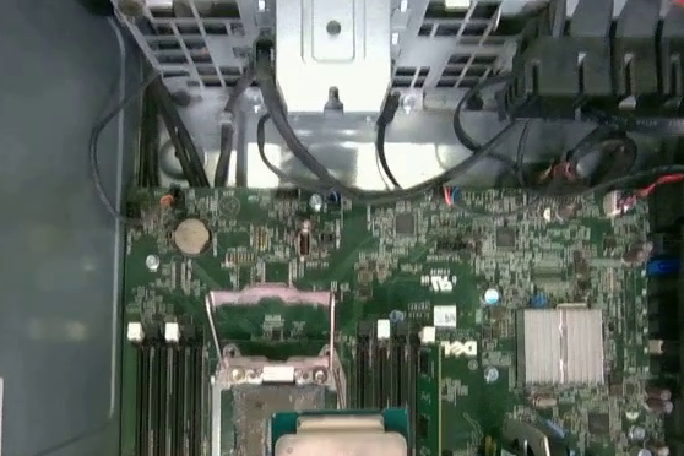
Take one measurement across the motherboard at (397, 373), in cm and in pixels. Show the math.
Physical span: about 30.2 cm
Edges: (122, 365), (652, 381)
Span in the image = sqrt((652 - 122)^2 + (381 - 365)^2) = 530 px
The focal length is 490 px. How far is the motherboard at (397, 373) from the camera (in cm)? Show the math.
Depth = focal length * physical span / span in the image = 490 * 30.2 / 530 = 27.9 cm
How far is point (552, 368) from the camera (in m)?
0.266
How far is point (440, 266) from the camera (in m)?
0.280
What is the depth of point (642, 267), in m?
0.278
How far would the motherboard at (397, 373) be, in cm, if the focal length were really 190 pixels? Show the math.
Depth = focal length * physical span / span in the image = 190 * 30.2 / 530 = 10.8 cm
